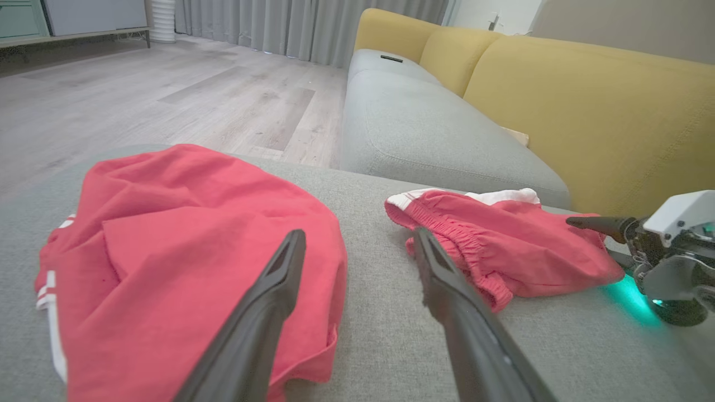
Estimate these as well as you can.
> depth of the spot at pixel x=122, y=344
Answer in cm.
10.4 cm
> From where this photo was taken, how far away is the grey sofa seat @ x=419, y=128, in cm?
68.3 cm
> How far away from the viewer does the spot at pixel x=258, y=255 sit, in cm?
15.4 cm
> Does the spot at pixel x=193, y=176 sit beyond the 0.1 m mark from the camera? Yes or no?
Yes
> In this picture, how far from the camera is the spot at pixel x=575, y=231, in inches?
12.1 in
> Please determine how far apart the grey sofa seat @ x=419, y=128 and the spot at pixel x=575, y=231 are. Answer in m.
0.452 m
